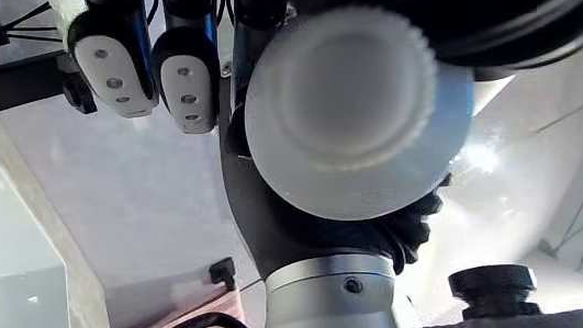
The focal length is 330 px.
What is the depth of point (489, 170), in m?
0.988
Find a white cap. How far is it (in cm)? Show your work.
Pixel: (342, 94)
Edges: (299, 20), (394, 209)
Apparent span = √((394 - 299)² + (209 - 20)²) = 212 px
Actual span ≈ 6.7 cm
Depth = focal length × actual span / apparent span = 330 × 6.7 / 212 = 10.4 cm
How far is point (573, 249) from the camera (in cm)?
131.4
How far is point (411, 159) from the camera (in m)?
0.101
